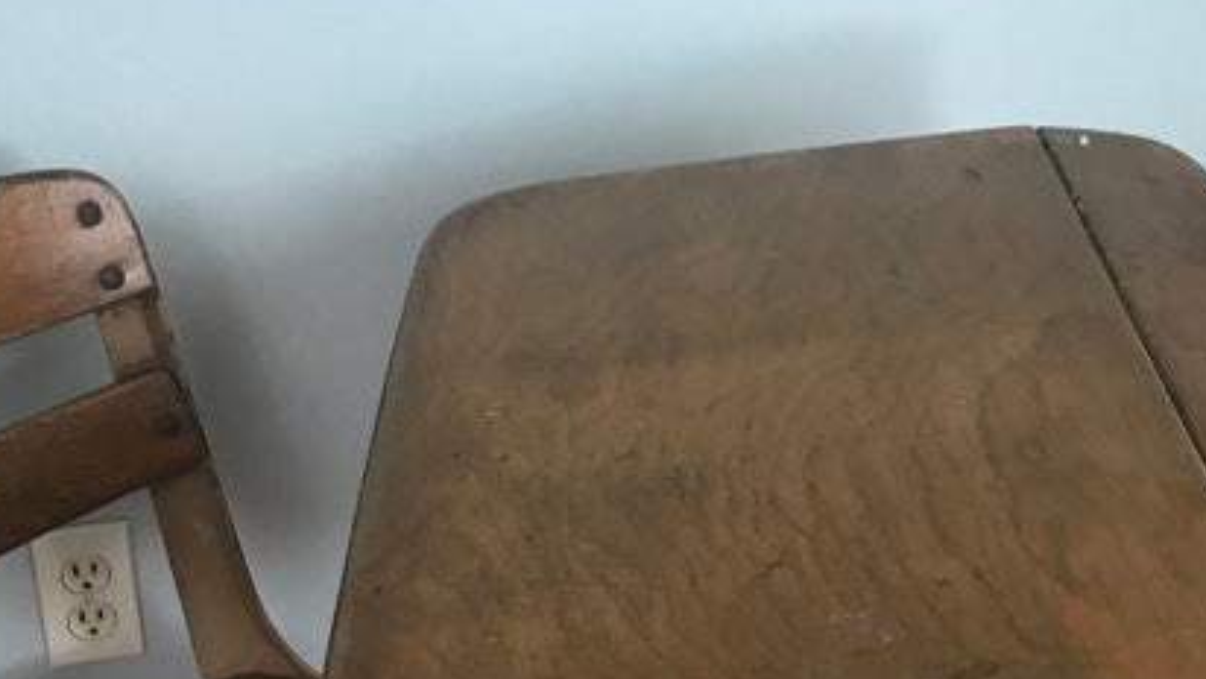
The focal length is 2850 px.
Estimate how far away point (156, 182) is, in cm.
190.8
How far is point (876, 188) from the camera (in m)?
1.747
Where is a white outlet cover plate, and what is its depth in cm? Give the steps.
Position in the image: (71, 601)
Opposite edges: (83, 525), (92, 659)
Size in the image = sqrt((92 - 83)^2 + (659 - 525)^2) = 134 px
Physical size: about 9.8 cm
Distance = focal length * physical size / size in the image = 2850 * 9.8 / 134 = 208.4 cm
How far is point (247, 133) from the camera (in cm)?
190.1
